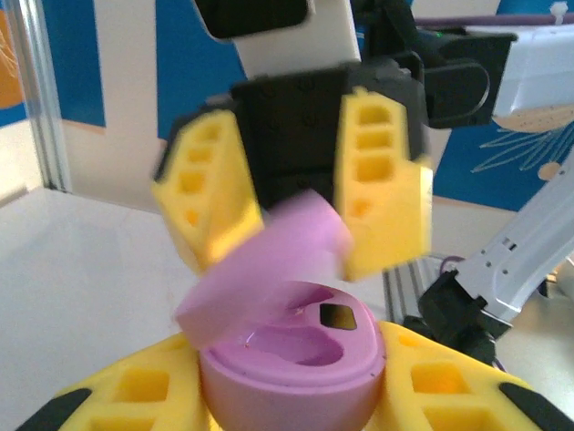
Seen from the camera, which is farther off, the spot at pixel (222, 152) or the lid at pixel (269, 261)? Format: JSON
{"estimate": "spot at pixel (222, 152)"}

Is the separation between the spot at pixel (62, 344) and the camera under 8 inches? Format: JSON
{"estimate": false}

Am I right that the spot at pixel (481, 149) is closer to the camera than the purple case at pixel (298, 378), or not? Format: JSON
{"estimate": false}

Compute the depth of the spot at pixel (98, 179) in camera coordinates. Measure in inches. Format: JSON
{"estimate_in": 31.1}

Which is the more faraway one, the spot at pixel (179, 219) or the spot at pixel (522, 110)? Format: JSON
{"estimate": "spot at pixel (522, 110)"}

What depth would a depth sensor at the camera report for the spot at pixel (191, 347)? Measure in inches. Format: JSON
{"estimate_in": 3.2}

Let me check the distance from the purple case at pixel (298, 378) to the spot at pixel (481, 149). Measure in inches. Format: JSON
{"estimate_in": 26.6}

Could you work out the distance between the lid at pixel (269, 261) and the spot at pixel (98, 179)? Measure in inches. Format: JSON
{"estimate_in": 33.0}

